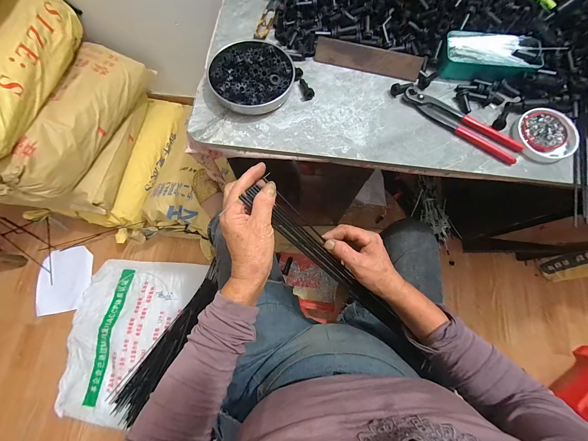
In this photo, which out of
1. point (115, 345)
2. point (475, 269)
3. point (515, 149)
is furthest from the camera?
point (475, 269)

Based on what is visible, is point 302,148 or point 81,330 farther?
point 81,330

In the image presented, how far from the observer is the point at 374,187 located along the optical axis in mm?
1202

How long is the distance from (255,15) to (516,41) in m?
0.470

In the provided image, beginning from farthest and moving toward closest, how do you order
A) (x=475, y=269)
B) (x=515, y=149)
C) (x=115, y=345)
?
(x=475, y=269) > (x=115, y=345) > (x=515, y=149)

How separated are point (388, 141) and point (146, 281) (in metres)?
1.142

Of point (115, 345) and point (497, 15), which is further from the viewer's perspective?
point (115, 345)

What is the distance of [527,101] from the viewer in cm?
42.7

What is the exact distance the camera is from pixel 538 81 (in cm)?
42.1

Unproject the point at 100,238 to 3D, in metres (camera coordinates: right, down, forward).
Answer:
(-0.907, 0.086, 1.188)

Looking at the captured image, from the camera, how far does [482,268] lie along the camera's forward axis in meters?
1.155

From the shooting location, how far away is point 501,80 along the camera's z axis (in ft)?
1.434

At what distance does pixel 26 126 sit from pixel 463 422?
1140mm

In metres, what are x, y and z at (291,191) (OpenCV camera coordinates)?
(-0.015, -0.146, 1.255)

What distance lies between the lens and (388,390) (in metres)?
0.264

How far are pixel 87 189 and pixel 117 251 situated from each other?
398mm

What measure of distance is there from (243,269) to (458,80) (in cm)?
48.6

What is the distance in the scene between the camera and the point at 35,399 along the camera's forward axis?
3.413 feet

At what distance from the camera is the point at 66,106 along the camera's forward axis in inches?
32.41

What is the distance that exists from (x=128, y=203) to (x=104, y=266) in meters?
0.316

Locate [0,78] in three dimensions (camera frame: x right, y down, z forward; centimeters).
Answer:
(-77.2, -37.3, 66.5)

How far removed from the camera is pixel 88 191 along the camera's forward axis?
2.967ft
